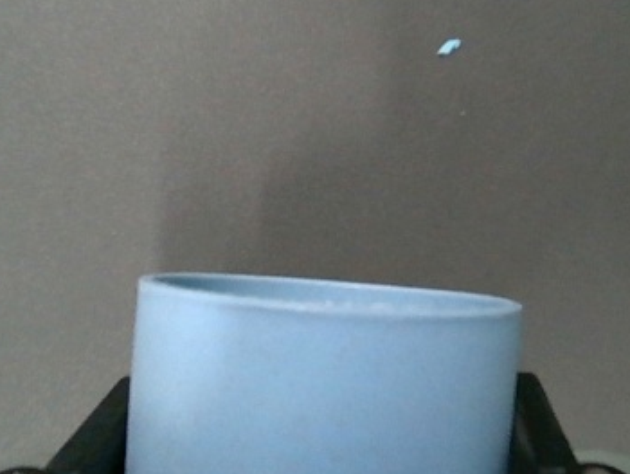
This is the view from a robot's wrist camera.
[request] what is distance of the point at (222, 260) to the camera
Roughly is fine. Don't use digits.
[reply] twenty-one centimetres
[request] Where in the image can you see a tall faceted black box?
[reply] can't see any tall faceted black box
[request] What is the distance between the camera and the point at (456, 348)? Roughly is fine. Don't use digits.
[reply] eleven centimetres
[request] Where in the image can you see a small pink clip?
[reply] no small pink clip visible
